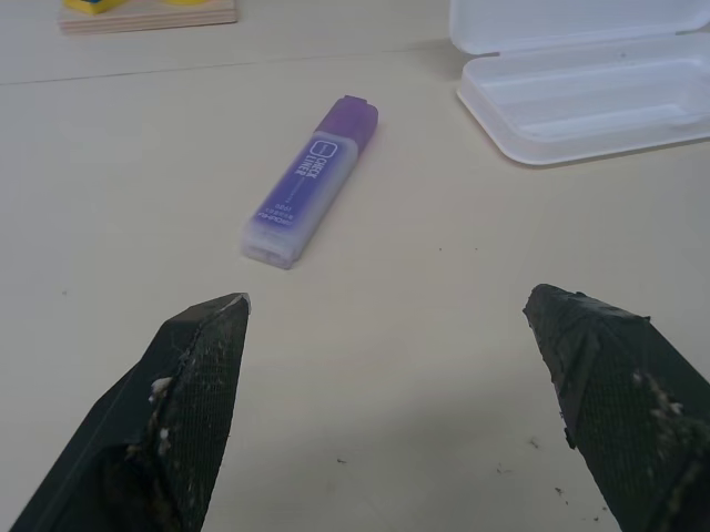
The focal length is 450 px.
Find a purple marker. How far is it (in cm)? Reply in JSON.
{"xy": [286, 218], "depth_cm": 19.1}
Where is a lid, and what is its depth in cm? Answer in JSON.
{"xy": [484, 27], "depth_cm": 26.9}
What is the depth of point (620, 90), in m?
0.290
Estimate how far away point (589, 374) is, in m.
0.078
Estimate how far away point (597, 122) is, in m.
0.265
